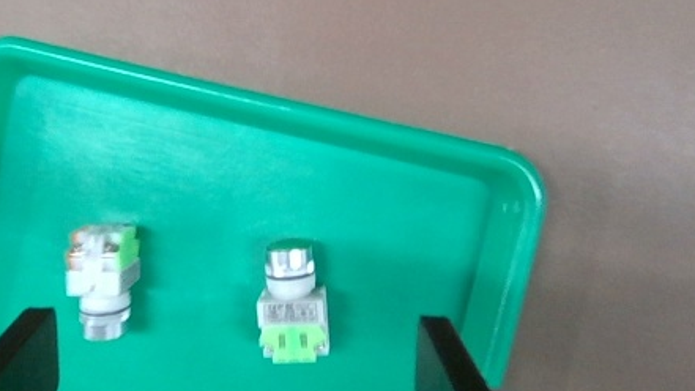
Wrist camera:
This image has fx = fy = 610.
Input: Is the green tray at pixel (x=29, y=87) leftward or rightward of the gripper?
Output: Left, judging by the image.
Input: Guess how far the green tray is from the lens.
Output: That's 14.8 inches.
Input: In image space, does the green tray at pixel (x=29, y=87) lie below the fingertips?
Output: No.
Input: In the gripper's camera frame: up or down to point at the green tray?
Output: Move up in the image.
